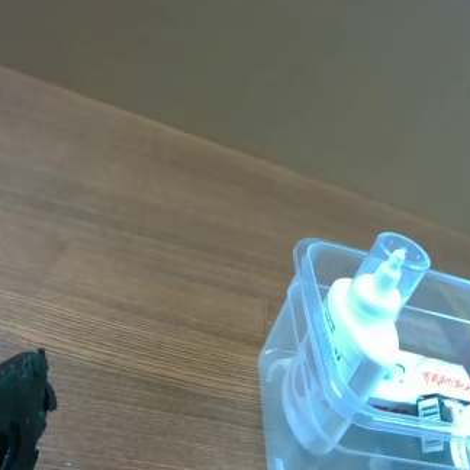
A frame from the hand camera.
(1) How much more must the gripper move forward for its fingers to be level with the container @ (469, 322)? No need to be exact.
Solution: approx. 22cm
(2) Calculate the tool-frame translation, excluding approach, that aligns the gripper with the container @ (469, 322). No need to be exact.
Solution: right by 15cm, then down by 17cm
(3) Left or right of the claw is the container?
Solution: right
